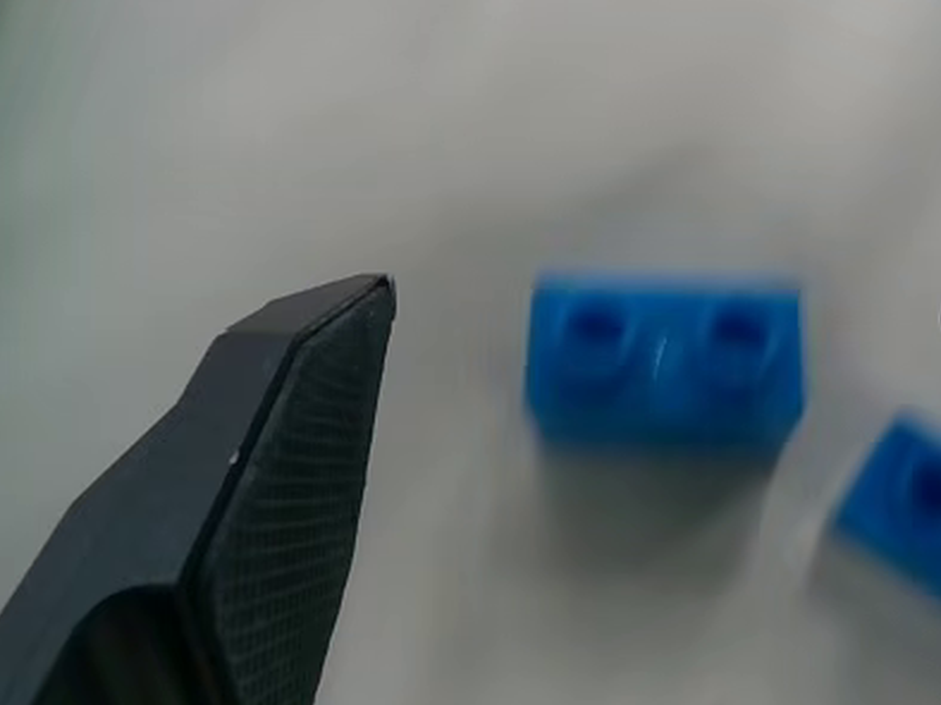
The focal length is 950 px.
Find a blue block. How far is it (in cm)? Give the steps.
Pixel: (679, 369)
Opposite edges: (529, 361), (803, 372)
Size in the image = sqrt((803 - 529)^2 + (372 - 361)^2) = 274 px
True size ≈ 3.4 cm
Distance from the camera = focal length * true size / size in the image = 950 * 3.4 / 274 = 11.8 cm
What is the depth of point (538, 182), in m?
0.143
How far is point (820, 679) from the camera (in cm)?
11.1
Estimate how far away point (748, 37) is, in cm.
15.3
